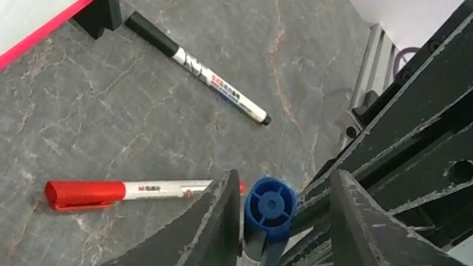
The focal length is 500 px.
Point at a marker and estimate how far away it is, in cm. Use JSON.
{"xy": [136, 23], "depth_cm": 34.4}
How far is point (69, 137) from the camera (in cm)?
27.3
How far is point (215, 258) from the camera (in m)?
0.095
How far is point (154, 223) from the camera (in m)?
0.291
